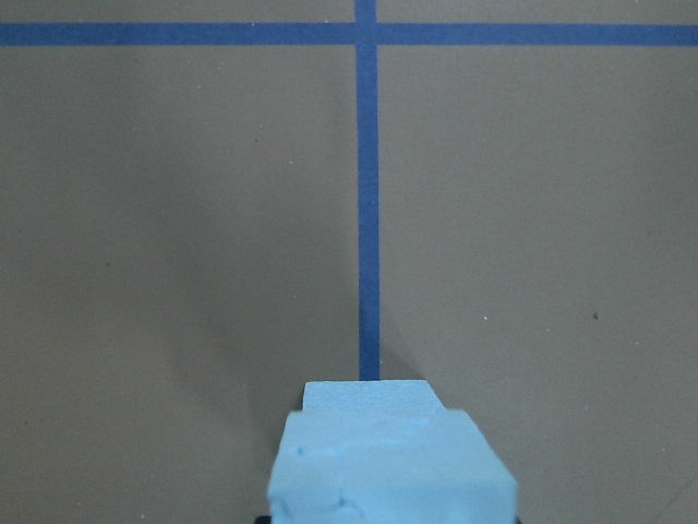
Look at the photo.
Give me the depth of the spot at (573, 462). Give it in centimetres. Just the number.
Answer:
25.6
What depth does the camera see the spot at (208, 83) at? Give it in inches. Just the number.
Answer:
9.1
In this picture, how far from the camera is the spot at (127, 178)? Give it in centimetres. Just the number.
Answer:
23.2
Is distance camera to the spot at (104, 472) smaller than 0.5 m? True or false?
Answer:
True.
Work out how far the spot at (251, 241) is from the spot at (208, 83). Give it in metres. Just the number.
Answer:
0.074
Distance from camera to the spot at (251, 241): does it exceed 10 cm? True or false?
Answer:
True.
